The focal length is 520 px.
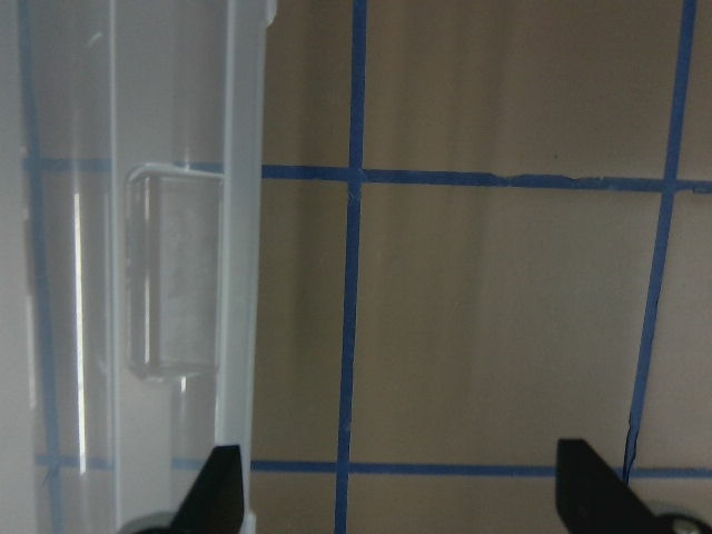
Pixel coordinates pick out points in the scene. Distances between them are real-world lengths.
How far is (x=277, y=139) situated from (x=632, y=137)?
0.263m

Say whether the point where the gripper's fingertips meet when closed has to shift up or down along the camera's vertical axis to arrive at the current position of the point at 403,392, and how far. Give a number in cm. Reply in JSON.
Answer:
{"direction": "down", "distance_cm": 4.4}

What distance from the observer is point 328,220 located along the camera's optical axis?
0.394m

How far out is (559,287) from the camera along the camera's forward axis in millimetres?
406

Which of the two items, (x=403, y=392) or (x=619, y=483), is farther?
(x=403, y=392)

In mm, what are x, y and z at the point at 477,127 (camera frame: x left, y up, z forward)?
(-88, 103, 382)

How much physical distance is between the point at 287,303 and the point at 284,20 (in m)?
0.207

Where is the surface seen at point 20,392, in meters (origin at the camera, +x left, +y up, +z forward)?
(0.271, -0.101, 0.414)

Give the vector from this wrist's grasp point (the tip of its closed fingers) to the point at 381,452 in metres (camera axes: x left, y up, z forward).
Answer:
(-0.007, -0.097, 0.271)

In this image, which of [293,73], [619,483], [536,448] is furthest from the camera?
[536,448]

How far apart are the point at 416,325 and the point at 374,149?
0.140 metres

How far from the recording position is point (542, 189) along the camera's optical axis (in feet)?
1.283

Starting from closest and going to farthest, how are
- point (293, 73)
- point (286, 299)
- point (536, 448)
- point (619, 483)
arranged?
point (619, 483), point (293, 73), point (286, 299), point (536, 448)

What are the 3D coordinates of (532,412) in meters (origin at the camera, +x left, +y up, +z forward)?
(-0.143, -0.120, 0.427)

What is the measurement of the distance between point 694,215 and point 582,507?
1.154 feet

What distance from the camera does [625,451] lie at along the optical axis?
435 millimetres

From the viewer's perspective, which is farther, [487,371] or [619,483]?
[487,371]

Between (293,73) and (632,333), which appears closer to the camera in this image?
(293,73)

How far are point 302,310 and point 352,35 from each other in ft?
0.681

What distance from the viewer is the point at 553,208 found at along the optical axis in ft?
1.293

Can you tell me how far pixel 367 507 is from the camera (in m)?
0.441

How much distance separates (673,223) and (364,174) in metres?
0.241

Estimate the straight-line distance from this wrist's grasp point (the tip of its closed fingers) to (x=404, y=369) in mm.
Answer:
260

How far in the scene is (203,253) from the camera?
39.7cm

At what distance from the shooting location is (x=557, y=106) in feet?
1.245

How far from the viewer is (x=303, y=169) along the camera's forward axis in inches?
15.22

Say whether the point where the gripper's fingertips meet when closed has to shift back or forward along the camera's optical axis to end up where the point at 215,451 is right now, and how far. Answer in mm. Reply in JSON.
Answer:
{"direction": "back", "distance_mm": 20}
